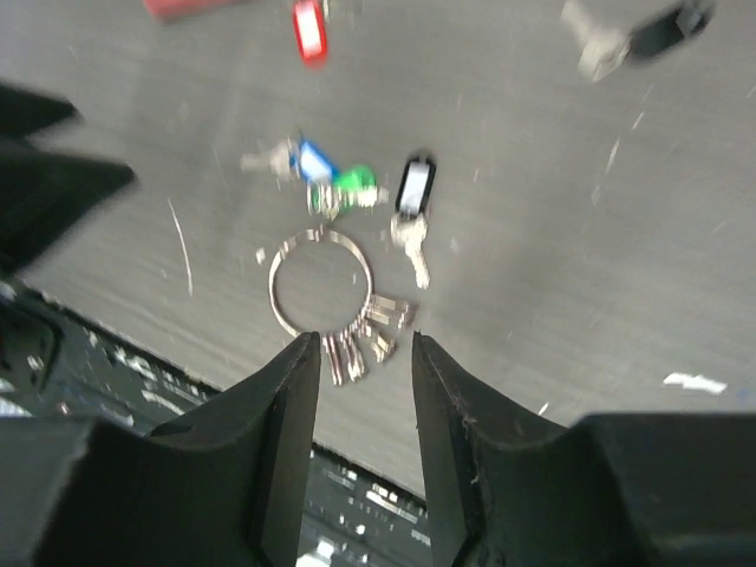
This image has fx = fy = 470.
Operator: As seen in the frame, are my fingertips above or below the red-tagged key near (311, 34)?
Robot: below
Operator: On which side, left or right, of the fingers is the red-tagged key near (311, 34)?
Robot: left
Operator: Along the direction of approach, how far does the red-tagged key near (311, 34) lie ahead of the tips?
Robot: 28.1 cm
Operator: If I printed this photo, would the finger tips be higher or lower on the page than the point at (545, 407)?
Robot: higher
